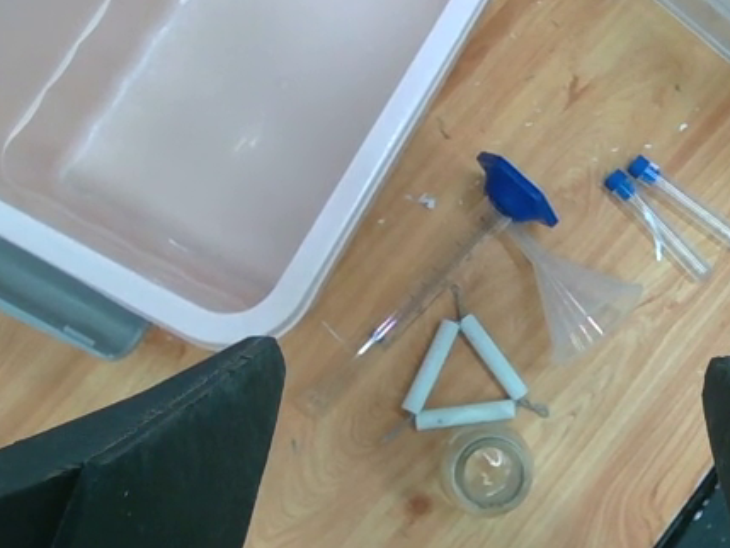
* **nearest pick (point (470,79), point (16,310)):** Point (16,310)
* **point (548,417) distance to camera:** 40.5 centimetres
* **range to point (557,17):** 44.8 centimetres
* **point (113,157)/point (683,526) farther from lens:** Point (113,157)
* **point (513,102) depth estimate:** 44.0 centimetres
